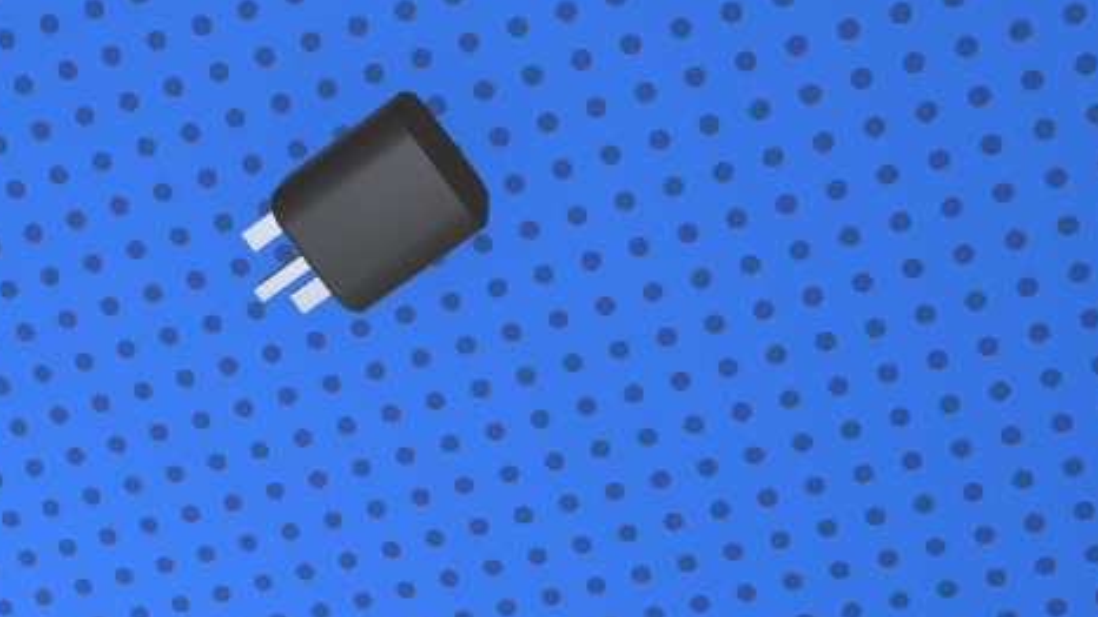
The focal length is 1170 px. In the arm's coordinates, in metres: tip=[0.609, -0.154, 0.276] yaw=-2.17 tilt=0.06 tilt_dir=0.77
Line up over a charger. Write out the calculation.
Charger: at (373, 208)
Going straight down, the gripper lands at: (518, 96)
Offset right in the image ≈ -0.037 m
Offset up in the image ≈ -0.023 m
Image right, in the arm's axes = (cos(yaw), sin(yaw)) = (cos(-2.17), sin(-2.17)) = (-0.564, -0.826)
Image up, in the arm's axes = (-sin(yaw), cos(yaw)) = (0.826, -0.564)
Move = offset right × image right + offset up × image up = -0.037 × (-0.564, -0.826) + (-0.023) × (0.826, -0.564) = (0.002, 0.044) m
Target = tip + move = (0.609, -0.154) + (0.002, 0.044) = (0.611, -0.110) m
Length of the move = √(0.002² + 0.044²) = 0.044 m
Already lined up (within 0.02 m)? 0.044 ≥ 0.02, so no
